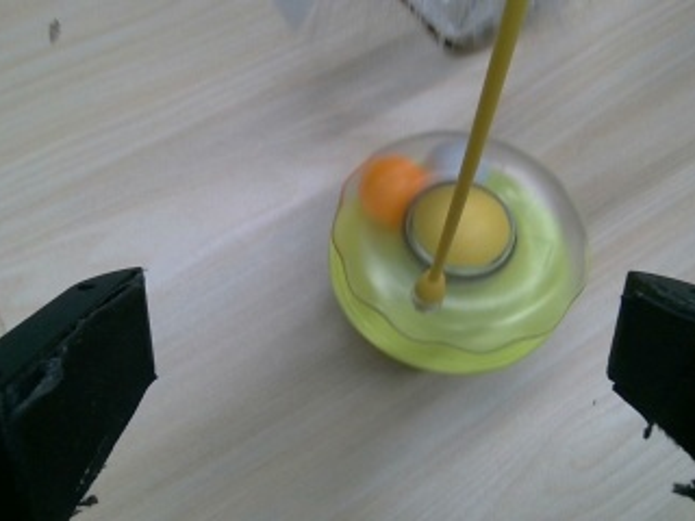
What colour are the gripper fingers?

Black

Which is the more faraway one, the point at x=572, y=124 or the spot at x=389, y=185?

The point at x=572, y=124

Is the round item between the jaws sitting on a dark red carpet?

No, it's on a pale surface with a wood-grain look.

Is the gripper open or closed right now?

Open

